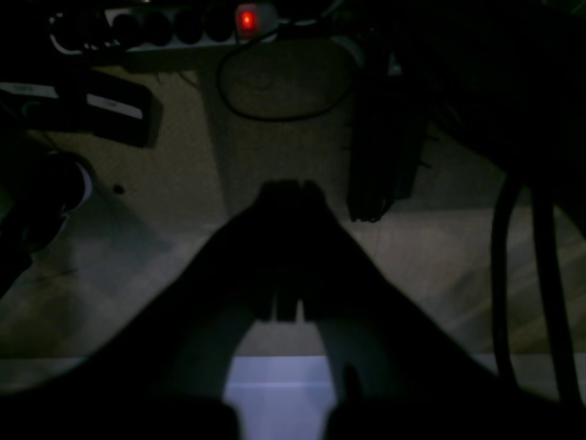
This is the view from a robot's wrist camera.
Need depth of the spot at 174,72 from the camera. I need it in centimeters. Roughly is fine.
56 cm
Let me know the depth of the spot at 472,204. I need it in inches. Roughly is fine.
29 in
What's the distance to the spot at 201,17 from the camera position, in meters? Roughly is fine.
0.38 m
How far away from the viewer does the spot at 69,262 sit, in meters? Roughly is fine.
0.86 m
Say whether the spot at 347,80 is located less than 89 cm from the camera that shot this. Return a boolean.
True
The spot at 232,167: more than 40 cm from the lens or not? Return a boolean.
True
